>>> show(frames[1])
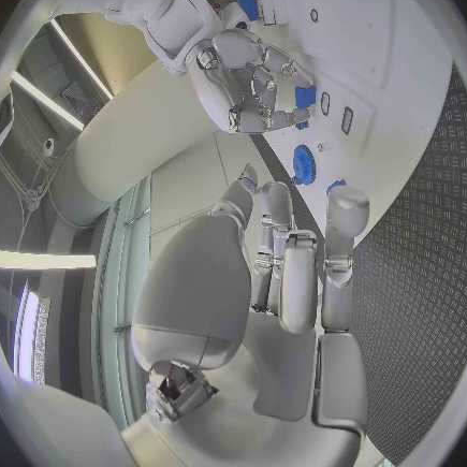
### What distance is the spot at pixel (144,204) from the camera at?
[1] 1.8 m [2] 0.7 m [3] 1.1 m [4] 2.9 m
1

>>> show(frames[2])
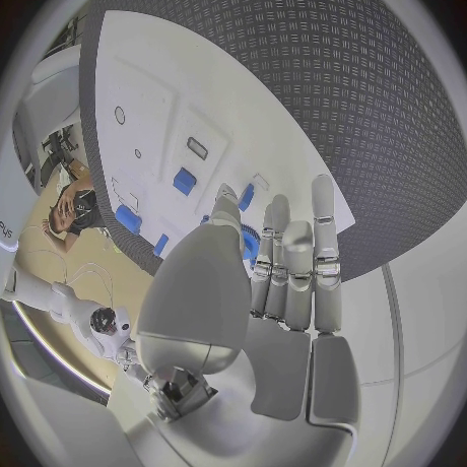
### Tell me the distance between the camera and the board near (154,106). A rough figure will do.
0.1 m

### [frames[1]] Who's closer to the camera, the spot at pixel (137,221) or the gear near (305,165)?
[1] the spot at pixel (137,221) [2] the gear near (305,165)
2

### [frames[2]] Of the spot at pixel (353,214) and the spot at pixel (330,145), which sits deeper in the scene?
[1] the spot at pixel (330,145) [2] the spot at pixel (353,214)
2

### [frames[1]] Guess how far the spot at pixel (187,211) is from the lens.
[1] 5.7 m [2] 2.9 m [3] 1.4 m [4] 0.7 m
3

